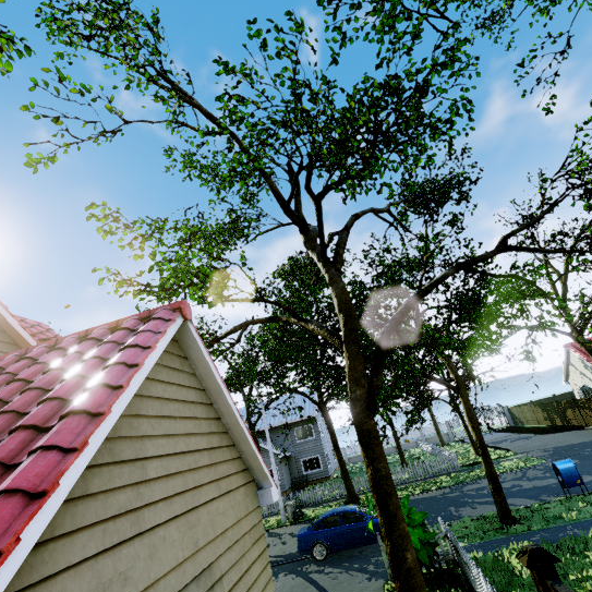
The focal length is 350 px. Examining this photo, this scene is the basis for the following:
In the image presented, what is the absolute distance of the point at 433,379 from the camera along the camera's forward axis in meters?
13.8

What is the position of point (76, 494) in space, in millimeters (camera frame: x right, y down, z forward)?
(-1969, 1786, 3135)

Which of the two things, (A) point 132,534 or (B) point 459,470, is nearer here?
(A) point 132,534

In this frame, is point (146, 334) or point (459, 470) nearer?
point (146, 334)

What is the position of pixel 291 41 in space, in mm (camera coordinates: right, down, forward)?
(-66, -4046, 5637)

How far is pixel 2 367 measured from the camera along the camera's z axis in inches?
218

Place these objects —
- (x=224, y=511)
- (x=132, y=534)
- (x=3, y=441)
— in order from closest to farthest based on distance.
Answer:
(x=3, y=441)
(x=132, y=534)
(x=224, y=511)

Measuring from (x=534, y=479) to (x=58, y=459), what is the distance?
68.9 ft

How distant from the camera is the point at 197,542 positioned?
4684 mm

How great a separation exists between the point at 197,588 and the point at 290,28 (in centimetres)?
799

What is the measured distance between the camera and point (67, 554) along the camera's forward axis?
2877 millimetres

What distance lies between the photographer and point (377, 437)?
6255 millimetres

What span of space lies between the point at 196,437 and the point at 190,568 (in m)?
1.70

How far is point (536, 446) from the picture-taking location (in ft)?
82.5

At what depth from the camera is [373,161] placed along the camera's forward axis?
19.5 ft

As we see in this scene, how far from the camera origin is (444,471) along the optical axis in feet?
79.6

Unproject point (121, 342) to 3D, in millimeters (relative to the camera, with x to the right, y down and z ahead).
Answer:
(-2456, 664, 4943)

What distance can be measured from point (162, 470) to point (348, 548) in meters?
12.0

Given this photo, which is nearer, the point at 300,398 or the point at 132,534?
the point at 132,534

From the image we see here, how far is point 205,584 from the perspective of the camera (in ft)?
15.0

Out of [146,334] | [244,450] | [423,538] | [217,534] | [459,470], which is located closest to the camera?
[146,334]

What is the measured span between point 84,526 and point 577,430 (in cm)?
3576

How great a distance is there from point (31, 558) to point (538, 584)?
4.54m
